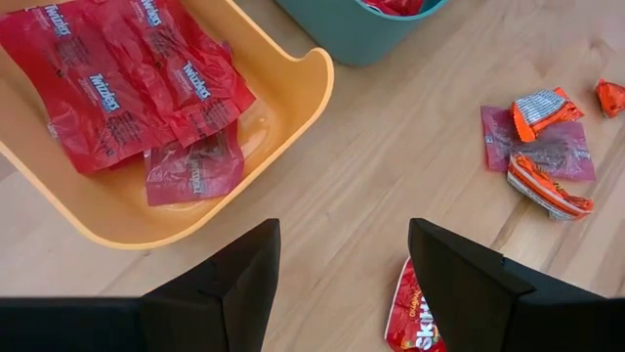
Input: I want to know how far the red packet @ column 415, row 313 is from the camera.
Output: 21.6 cm
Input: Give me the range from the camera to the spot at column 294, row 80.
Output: 20.1 cm
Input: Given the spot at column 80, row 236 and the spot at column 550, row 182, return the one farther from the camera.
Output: the spot at column 550, row 182
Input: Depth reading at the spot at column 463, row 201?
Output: 26.2 cm
